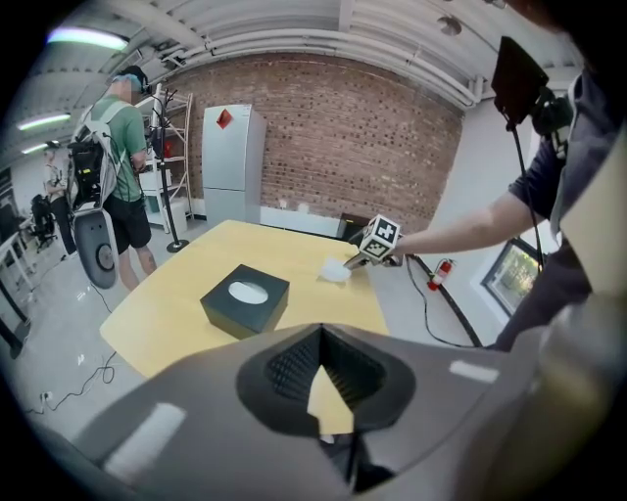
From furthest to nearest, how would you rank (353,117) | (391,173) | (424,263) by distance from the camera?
1. (424,263)
2. (391,173)
3. (353,117)

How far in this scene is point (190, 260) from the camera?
33.6cm

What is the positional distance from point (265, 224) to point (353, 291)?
1986mm

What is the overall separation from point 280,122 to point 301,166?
24.05 inches

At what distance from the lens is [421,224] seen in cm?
199.0

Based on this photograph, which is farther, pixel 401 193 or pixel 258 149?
pixel 401 193

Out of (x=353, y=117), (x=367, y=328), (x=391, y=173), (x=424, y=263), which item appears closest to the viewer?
(x=367, y=328)

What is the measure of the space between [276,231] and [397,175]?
185.4 cm

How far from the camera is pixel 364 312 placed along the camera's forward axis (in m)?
0.323

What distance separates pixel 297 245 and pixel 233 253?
22.0 centimetres

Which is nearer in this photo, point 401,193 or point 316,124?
point 316,124

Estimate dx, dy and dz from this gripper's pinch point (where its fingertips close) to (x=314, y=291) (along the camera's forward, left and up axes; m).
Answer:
(0.245, 0.015, -0.047)

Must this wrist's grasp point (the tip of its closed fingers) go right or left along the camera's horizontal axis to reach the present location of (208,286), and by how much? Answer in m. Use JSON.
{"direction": "left", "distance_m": 0.258}

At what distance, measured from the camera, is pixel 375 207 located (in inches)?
75.70

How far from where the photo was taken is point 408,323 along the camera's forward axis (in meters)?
1.156

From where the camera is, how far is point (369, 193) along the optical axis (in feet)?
6.006

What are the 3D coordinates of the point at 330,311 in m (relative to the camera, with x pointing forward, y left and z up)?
(0.310, -0.029, -0.135)

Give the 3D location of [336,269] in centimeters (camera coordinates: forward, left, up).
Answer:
(41.2, -5.3, -5.4)

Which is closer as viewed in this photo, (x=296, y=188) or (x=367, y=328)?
(x=367, y=328)

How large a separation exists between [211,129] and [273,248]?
4.933 ft

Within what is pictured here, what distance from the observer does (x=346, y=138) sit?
1.498 m

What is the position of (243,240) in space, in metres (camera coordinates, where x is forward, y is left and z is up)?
(0.486, 0.261, 0.036)

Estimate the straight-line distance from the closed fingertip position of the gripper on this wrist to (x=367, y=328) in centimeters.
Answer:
23.3

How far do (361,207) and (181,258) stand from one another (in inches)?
78.02

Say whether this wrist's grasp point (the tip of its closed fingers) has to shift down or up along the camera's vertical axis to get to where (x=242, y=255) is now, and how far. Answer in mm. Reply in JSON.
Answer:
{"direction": "up", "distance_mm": 37}

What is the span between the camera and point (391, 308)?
1.285 m

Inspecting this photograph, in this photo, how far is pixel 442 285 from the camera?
5.173 ft
